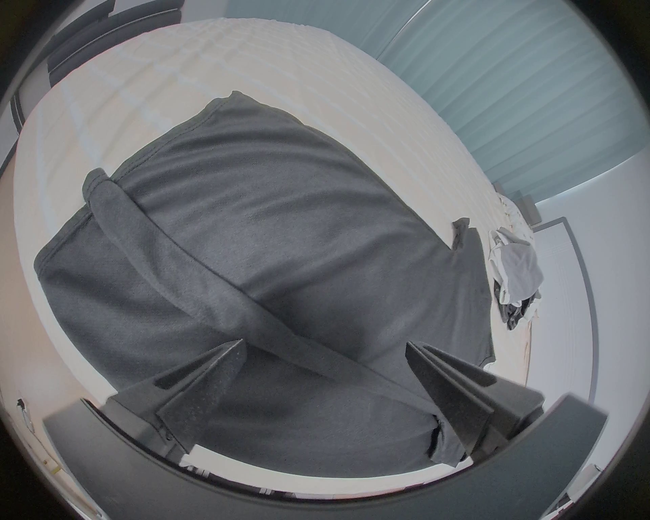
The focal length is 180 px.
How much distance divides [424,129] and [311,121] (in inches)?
18.24

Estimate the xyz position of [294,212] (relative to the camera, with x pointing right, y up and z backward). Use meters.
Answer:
(-0.026, 0.041, -0.145)

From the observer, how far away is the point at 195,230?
108 millimetres

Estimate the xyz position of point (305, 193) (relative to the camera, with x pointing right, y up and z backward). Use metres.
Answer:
(-0.018, 0.061, -0.155)

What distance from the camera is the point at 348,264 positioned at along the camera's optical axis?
15.7cm

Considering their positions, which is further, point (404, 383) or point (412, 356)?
point (404, 383)

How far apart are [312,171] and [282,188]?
0.131 ft

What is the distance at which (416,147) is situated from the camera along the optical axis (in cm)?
33.6

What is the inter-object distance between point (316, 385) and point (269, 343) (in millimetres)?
51

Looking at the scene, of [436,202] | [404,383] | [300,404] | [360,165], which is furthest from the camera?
[436,202]

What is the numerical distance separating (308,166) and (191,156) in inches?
4.35

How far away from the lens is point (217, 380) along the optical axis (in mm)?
63

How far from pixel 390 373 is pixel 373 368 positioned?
0.99 inches

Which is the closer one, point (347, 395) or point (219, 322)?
point (219, 322)

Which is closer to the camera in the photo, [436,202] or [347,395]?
[347,395]

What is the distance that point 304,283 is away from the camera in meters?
0.136

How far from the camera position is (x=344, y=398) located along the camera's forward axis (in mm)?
125

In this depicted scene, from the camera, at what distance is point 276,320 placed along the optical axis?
120 millimetres

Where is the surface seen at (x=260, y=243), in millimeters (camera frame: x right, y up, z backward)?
(-49, 13, -127)

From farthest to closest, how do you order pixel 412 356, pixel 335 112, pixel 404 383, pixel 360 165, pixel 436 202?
pixel 436 202
pixel 335 112
pixel 360 165
pixel 404 383
pixel 412 356

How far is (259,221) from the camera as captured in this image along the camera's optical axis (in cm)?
13.1

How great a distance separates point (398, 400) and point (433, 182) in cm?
38.6

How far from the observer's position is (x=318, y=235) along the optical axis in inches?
5.92
